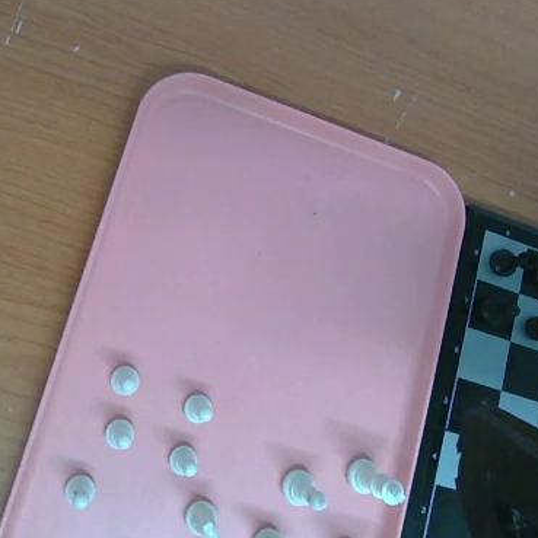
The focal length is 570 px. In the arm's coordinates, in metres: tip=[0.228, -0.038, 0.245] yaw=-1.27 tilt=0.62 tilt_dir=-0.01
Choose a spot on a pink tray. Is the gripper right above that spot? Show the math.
Pink tray: at (270, 271)
Going straight down, the gripper lands at: (107, 364)
Gap right in the picture ≈ 0.096 m
Gap up in the picture ≈ 0.054 m
Picture right, in the arm's axes = (cos(yaw), sin(yaw)) = (cos(-1.27), sin(-1.27)) = (0.296, -0.955)
Picture up, in the arm's axes = (-sin(yaw), cos(yaw)) = (0.955, 0.296)
Move = gap right × picture right + gap up × picture up = 0.096 × (0.296, -0.955) + 0.054 × (0.955, 0.296) = (0.080, -0.076) m
Target = tip + move = (0.228, -0.038) + (0.080, -0.076) = (0.308, -0.114) m
Distance to move = √(0.080² + (-0.076)²) = 0.110 m
Lined up (within 0.02 m)? 0.110 ≥ 0.02, so no
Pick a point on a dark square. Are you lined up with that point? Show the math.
Dark square: at (528, 366)
Going straight down, the gripper lands at: (107, 364)
Gap right in the picture ≈ 0.264 m
Gap up in the picture ≈ -0.004 m
Picture right, in the arm's axes = (cos(yaw), sin(yaw)) = (cos(-1.27), sin(-1.27)) = (0.296, -0.955)
Picture up, in the arm's axes = (-sin(yaw), cos(yaw)) = (0.955, 0.296)
Move = gap right × picture right + gap up × picture up = 0.264 × (0.296, -0.955) + (-0.004) × (0.955, 0.296) = (0.074, -0.253) m
Target = tip + move = (0.228, -0.038) + (0.074, -0.253) = (0.302, -0.291) m
Distance to move = √(0.074² + (-0.253)²) = 0.264 m
Lined up (within 0.02 m)? 0.264 ≥ 0.02, so no
